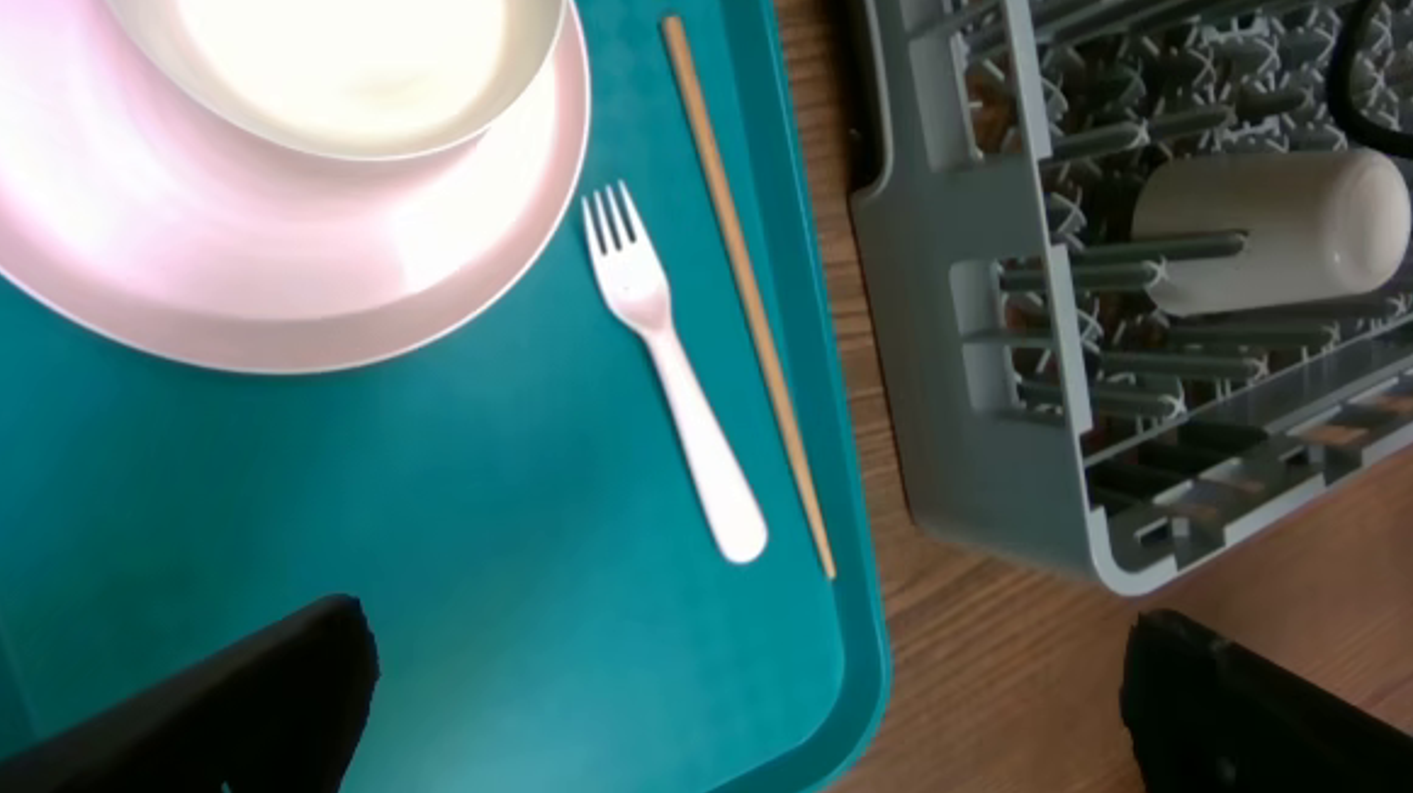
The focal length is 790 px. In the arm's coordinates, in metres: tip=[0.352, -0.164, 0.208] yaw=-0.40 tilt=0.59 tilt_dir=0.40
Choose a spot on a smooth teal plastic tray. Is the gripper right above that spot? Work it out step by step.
Smooth teal plastic tray: pixel (448, 482)
Going straight down, the gripper lands at: (499, 428)
Error right in the image ≈ -0.017 m
Error up in the image ≈ -0.019 m
Image right, in the arm's axes = (cos(yaw), sin(yaw)) = (cos(-0.40), sin(-0.40)) = (0.921, -0.389)
Image up, in the arm's axes = (-sin(yaw), cos(yaw)) = (0.389, 0.921)
Move = error right × image right + error up × image up = -0.017 × (0.921, -0.389) + (-0.019) × (0.389, 0.921) = (-0.023, -0.011) m
New position = tip + move = (0.352, -0.164) + (-0.023, -0.011) = (0.329, -0.175) m
Length of the move = √((-0.023)² + (-0.011)²) = 0.025 m
Lined up (within 0.02 m)? 0.025 ≥ 0.02, so no
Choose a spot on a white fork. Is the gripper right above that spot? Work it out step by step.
White fork: pixel (633, 283)
Going straight down, the gripper lands at: (499, 428)
Error right in the image ≈ 0.048 m
Error up in the image ≈ 0.053 m
Image right, in the arm's axes = (cos(yaw), sin(yaw)) = (cos(-0.40), sin(-0.40)) = (0.921, -0.389)
Image up, in the arm's axes = (-sin(yaw), cos(yaw)) = (0.389, 0.921)
Move = error right × image right + error up × image up = 0.048 × (0.921, -0.389) + 0.053 × (0.389, 0.921) = (0.065, 0.030) m
New position = tip + move = (0.352, -0.164) + (0.065, 0.030) = (0.417, -0.134) m
Length of the move = √(0.065² + 0.030²) = 0.072 m
Lined up (within 0.02 m)? 0.072 ≥ 0.02, so no
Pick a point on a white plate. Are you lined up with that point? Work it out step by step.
White plate: pixel (254, 259)
Going straight down, the gripper lands at: (499, 428)
Error right in the image ≈ -0.076 m
Error up in the image ≈ 0.058 m
Image right, in the arm's axes = (cos(yaw), sin(yaw)) = (cos(-0.40), sin(-0.40)) = (0.921, -0.389)
Image up, in the arm's axes = (-sin(yaw), cos(yaw)) = (0.389, 0.921)
Move = error right × image right + error up × image up = -0.076 × (0.921, -0.389) + 0.058 × (0.389, 0.921) = (-0.047, 0.083) m
New position = tip + move = (0.352, -0.164) + (-0.047, 0.083) = (0.305, -0.081) m
Length of the move = √((-0.047)² + 0.083²) = 0.095 m
Lined up (within 0.02 m)? 0.095 ≥ 0.02, so no
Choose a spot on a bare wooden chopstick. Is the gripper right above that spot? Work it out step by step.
Bare wooden chopstick: pixel (682, 54)
Going straight down, the gripper lands at: (499, 428)
Error right in the image ≈ 0.067 m
Error up in the image ≈ 0.141 m
Image right, in the arm's axes = (cos(yaw), sin(yaw)) = (cos(-0.40), sin(-0.40)) = (0.921, -0.389)
Image up, in the arm's axes = (-sin(yaw), cos(yaw)) = (0.389, 0.921)
Move = error right × image right + error up × image up = 0.067 × (0.921, -0.389) + 0.141 × (0.389, 0.921) = (0.117, 0.104) m
New position = tip + move = (0.352, -0.164) + (0.117, 0.104) = (0.469, -0.060) m
Length of the move = √(0.117² + 0.104²) = 0.157 m
Lined up (within 0.02 m)? 0.157 ≥ 0.02, so no
